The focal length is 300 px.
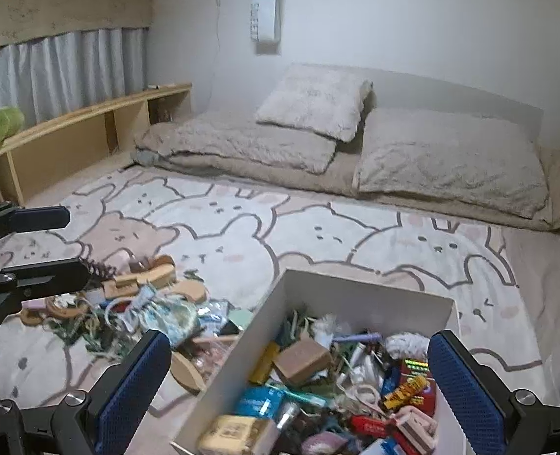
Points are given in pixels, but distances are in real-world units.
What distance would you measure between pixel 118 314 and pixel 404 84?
4.244 feet

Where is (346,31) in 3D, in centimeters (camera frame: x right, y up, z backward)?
(26.9, 85.7, -109.7)

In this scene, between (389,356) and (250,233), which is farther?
(250,233)

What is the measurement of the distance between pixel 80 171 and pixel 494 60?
1893mm

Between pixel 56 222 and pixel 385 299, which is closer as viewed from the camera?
pixel 56 222

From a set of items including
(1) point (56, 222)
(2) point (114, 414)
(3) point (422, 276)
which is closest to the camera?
(2) point (114, 414)

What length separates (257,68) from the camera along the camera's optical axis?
4.341ft

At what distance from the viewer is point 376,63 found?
3.679ft

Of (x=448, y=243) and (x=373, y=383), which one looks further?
(x=448, y=243)

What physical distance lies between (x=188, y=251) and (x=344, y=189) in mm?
529

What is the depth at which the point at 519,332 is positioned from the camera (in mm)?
413

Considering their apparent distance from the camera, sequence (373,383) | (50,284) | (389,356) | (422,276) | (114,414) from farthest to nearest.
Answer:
(422,276), (389,356), (373,383), (50,284), (114,414)

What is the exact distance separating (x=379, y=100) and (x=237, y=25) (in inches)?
30.71

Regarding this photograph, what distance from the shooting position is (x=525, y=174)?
748 mm

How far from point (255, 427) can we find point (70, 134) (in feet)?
4.622

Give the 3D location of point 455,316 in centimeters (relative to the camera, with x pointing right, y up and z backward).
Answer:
(23.6, -11.8, -34.7)

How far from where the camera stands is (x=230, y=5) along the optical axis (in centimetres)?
119.3

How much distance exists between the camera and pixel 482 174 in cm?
80.2

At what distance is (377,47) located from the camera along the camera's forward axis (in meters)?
1.087

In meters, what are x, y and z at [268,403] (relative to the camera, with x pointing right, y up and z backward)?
(-0.017, -0.208, -0.317)

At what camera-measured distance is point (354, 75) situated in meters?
1.119

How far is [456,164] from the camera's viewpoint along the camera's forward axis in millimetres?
841

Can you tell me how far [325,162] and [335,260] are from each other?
0.458m
